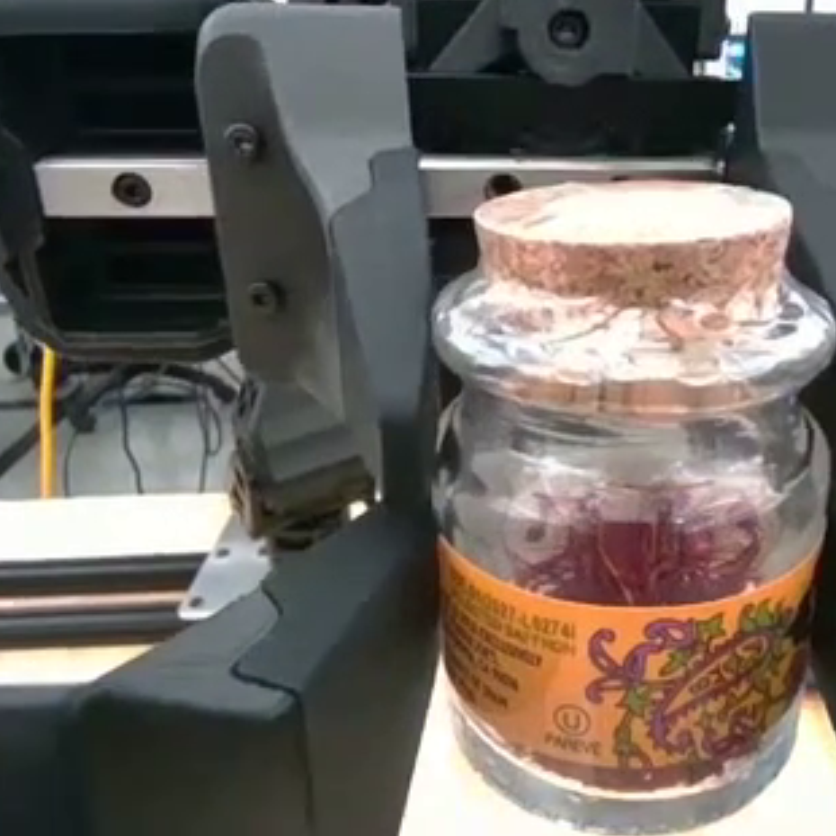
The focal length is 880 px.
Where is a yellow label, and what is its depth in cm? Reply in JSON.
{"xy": [635, 694], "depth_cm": 8.0}
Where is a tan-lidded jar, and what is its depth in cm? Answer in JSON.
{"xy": [635, 338], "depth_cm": 7.2}
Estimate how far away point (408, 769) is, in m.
0.084
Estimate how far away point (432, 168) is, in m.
0.142
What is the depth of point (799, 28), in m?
0.129
